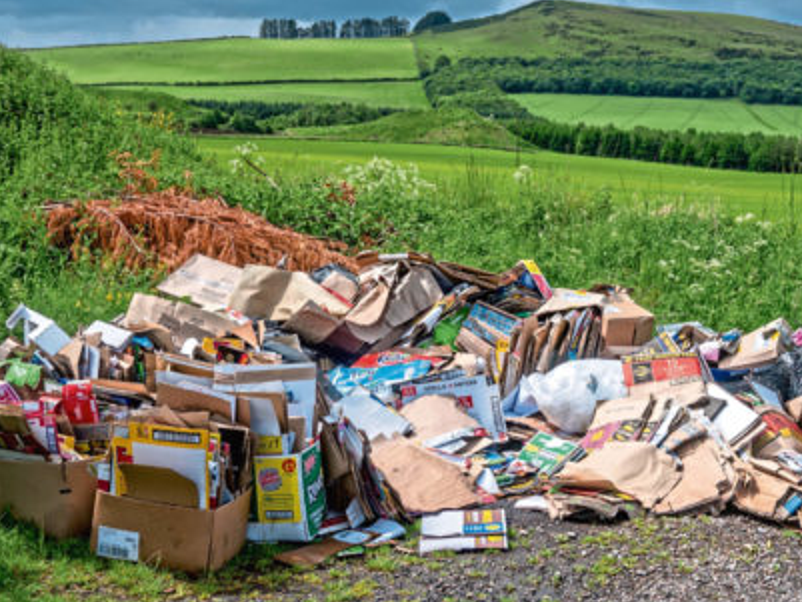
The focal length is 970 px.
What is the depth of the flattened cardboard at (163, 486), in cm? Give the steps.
Opposite edges: (118, 480), (198, 492)
True size ≈ 31.4 cm
Size in the image = √((198 - 118)² + (492 - 480)²) = 81 px
Depth = focal length × true size / size in the image = 970 × 31.4 / 81 = 376.0 cm
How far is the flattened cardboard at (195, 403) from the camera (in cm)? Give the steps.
Opposite edges: (154, 393), (235, 410)
True size ≈ 34.2 cm
Size in the image = √((235 - 154)² + (410 - 393)²) = 83 px
Depth = focal length × true size / size in the image = 970 × 34.2 / 83 = 399.7 cm
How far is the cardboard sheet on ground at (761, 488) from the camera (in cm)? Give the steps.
Opposite edges: (737, 476), (799, 491)
True size ≈ 30.2 cm
Size in the image = √((799 - 737)² + (491 - 476)²) = 64 px
Depth = focal length × true size / size in the image = 970 × 30.2 / 64 = 457.7 cm
